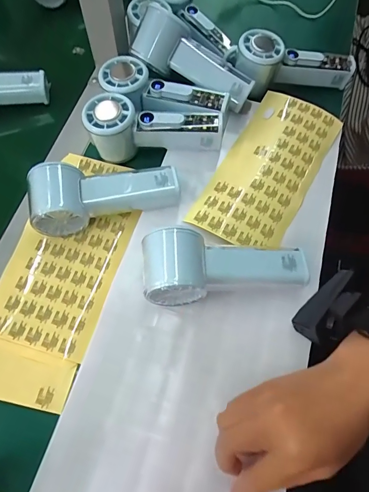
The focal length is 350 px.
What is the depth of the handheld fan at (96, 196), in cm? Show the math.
Edges: (28, 199), (178, 199)
Actual span ~ 15.8 cm
Span in pixels = 178 - 28 = 150 px
Distance from the camera = focal length * actual span / span in pixels = 350 * 15.8 / 150 = 36.9 cm
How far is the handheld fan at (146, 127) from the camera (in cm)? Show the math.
Edges: (81, 118), (221, 144)
Actual span ~ 16.4 cm
Span in pixels = sqrt((221 - 81)**2 + (144 - 118)**2) = 142 px
Distance from the camera = focal length * actual span / span in pixels = 350 * 16.4 / 142 = 40.4 cm
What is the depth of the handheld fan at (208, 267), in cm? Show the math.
Edges: (143, 275), (303, 252)
Actual span ~ 15.0 cm
Span in pixels = sqrt((303 - 143)**2 + (275 - 252)**2) = 162 px
Distance from the camera = focal length * actual span / span in pixels = 350 * 15.0 / 162 = 32.4 cm
